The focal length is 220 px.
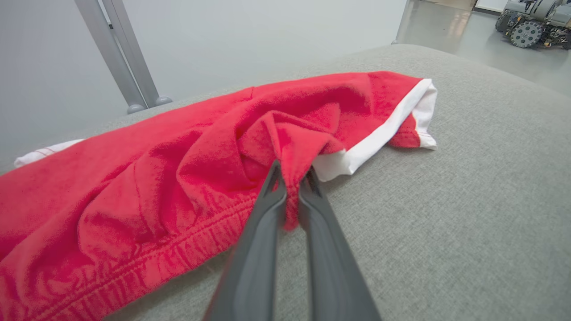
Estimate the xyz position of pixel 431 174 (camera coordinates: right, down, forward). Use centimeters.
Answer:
(12.5, 1.8, 18.4)

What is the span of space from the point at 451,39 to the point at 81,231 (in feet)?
9.237

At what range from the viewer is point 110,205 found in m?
0.101

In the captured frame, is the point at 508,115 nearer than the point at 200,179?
No

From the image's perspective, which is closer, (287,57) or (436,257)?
(436,257)

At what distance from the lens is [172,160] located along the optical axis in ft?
0.380

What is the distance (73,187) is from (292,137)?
0.122 metres

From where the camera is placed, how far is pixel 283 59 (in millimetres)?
685

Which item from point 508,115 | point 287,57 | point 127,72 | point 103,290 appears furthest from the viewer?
point 287,57

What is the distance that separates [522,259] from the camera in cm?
13.7

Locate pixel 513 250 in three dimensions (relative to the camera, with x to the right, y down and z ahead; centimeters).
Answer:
(15.6, 6.6, 14.1)

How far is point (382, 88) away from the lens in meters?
0.198

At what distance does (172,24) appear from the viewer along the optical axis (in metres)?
0.478

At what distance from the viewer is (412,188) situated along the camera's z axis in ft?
0.564

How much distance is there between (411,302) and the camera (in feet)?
0.386

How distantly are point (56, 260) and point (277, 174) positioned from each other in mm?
111

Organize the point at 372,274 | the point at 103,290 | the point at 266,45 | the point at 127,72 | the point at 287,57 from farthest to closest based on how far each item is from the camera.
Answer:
the point at 287,57, the point at 266,45, the point at 127,72, the point at 372,274, the point at 103,290

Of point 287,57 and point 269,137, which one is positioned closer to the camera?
point 269,137

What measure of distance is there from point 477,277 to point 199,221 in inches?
6.59

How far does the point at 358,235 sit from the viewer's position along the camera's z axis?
144 millimetres

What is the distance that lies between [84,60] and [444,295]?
0.651 m

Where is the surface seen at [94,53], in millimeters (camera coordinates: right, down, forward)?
(-393, -207, 431)

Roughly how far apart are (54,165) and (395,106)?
249mm
